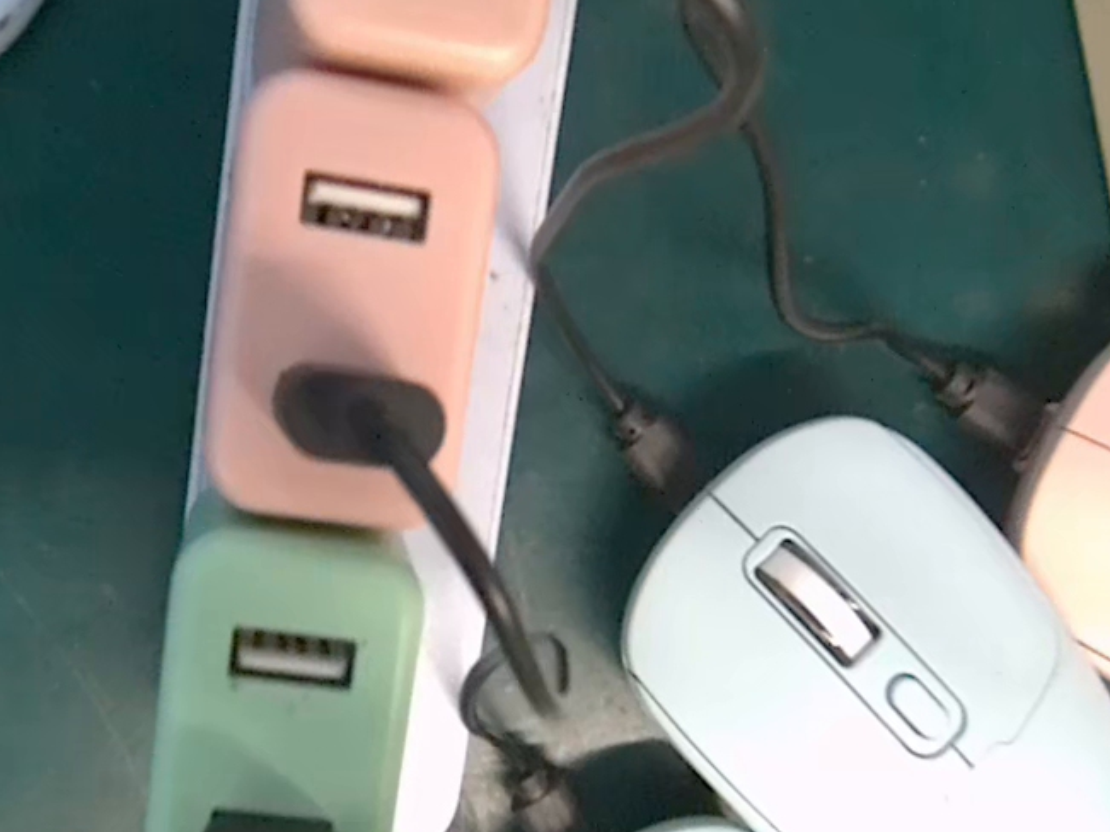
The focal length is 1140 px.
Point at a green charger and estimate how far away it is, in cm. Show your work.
Pixel: (280, 730)
Opposite edges: (155, 718), (406, 744)
Size in the image = √((406 - 155)² + (744 - 718)²) = 252 px
True size ≈ 2.6 cm
Distance = focal length · true size / size in the image = 1140 · 2.6 / 252 = 11.8 cm
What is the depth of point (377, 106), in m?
0.109
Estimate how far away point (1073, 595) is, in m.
0.183
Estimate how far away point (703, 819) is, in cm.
18.8
